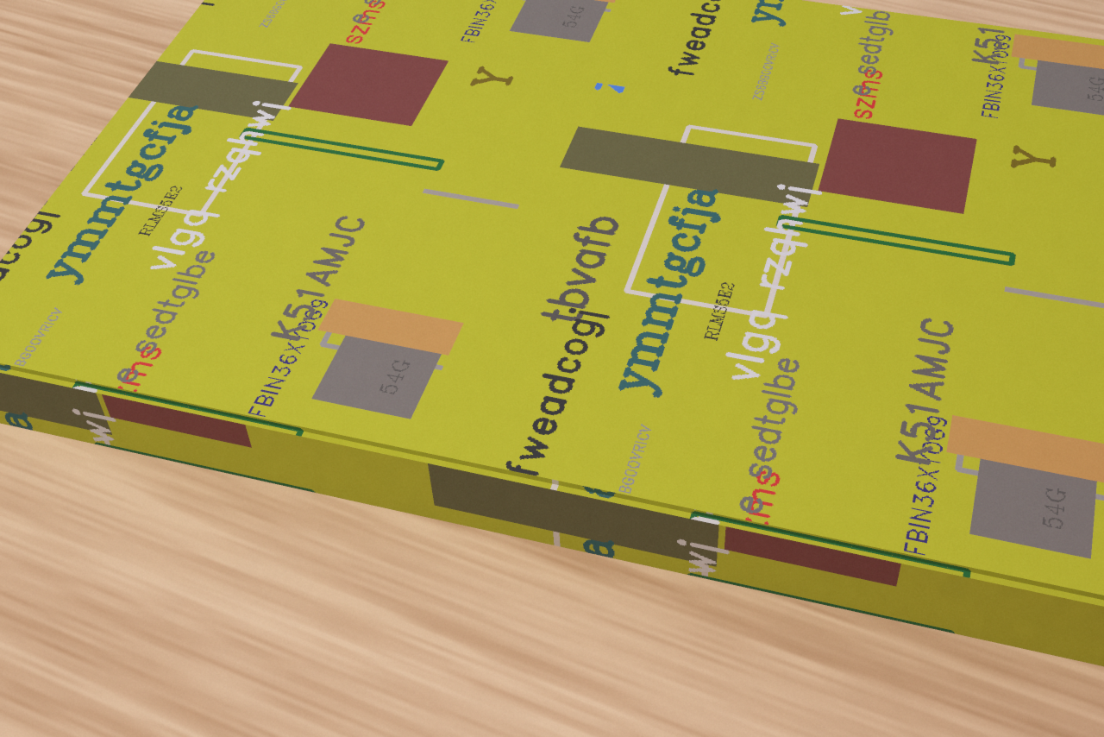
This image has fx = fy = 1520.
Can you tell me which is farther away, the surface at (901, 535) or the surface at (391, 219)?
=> the surface at (391, 219)
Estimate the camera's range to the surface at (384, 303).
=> 23.8 cm
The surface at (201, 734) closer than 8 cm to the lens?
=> nope
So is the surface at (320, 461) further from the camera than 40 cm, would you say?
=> nope
